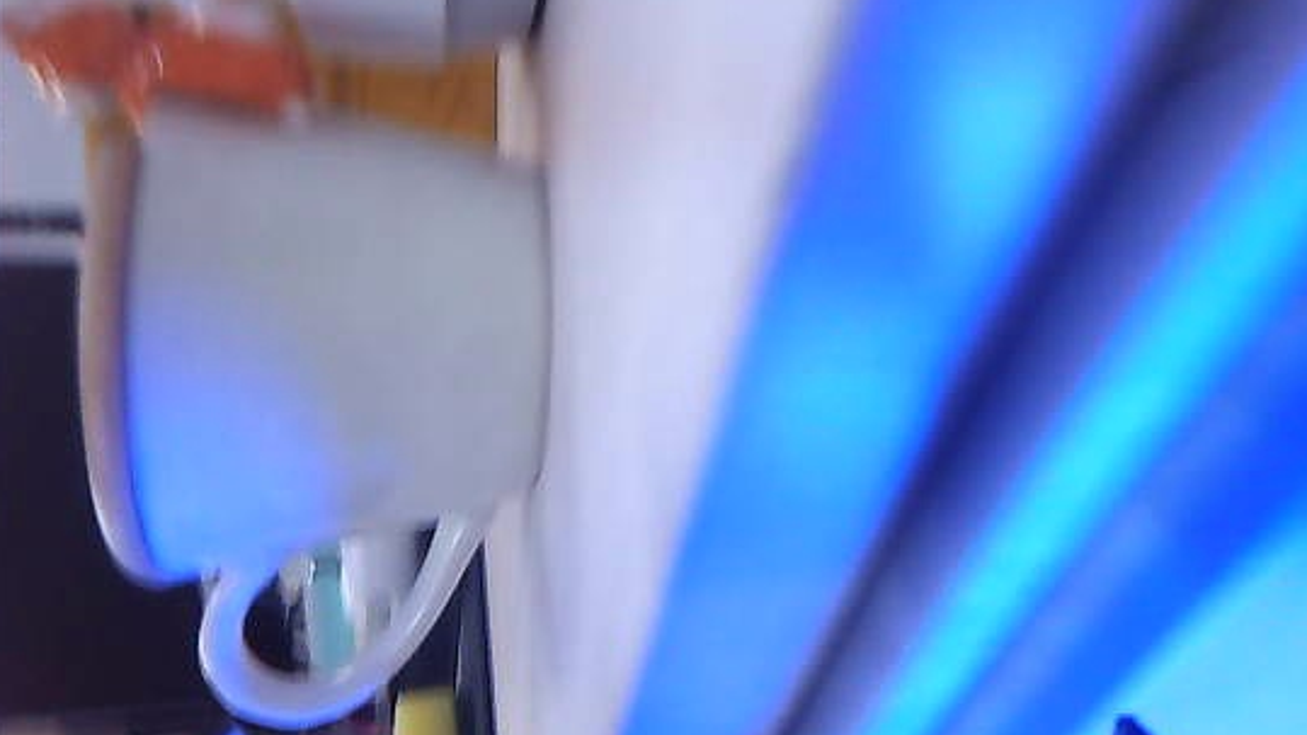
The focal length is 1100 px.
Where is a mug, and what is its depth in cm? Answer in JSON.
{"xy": [314, 297], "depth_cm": 20.7}
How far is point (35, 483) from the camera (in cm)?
72.3
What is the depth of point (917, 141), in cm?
7.3
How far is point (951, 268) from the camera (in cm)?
8.2
